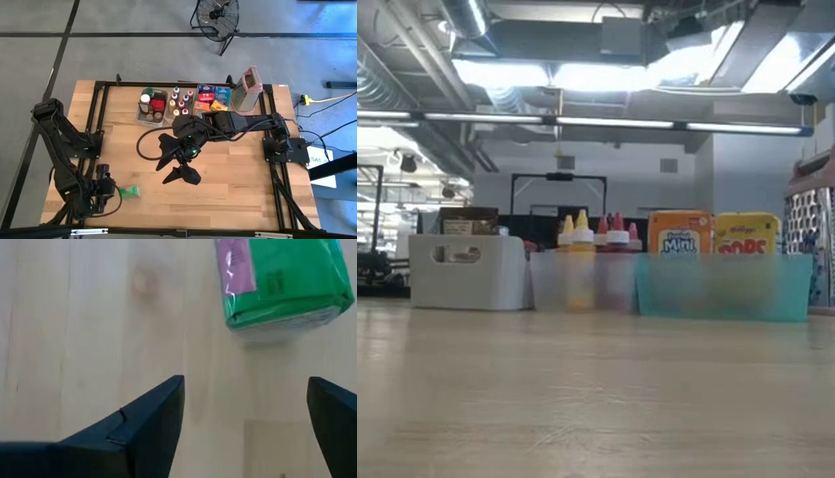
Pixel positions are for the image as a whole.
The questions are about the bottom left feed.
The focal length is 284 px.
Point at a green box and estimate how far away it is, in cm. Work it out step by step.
Position in the image: (281, 243)
Opposite edges: (217, 262), (341, 246)
Span in pixels = √((341 - 217)² + (262 - 246)²) = 125 px
Real span ≈ 3.9 cm
Distance from the camera = focal length · real span / span in pixels = 284 · 3.9 / 125 = 8.9 cm
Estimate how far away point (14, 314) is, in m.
0.22
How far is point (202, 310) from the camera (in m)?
0.21
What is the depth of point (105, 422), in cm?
6.8
